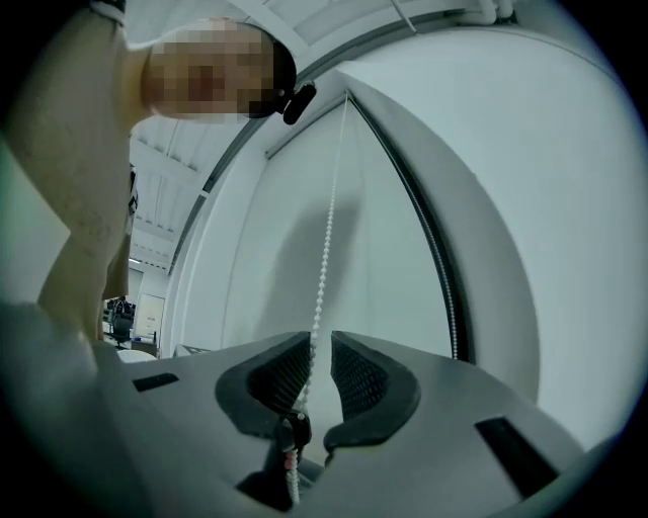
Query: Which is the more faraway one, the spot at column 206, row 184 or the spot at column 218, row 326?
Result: spot at column 206, row 184
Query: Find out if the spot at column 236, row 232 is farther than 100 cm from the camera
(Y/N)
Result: N.
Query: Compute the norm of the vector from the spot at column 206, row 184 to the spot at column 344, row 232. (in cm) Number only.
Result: 195.6
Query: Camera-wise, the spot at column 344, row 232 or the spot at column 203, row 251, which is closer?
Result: spot at column 344, row 232
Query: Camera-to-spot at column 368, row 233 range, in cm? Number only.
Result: 38.4
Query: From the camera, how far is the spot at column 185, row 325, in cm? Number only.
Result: 43.4
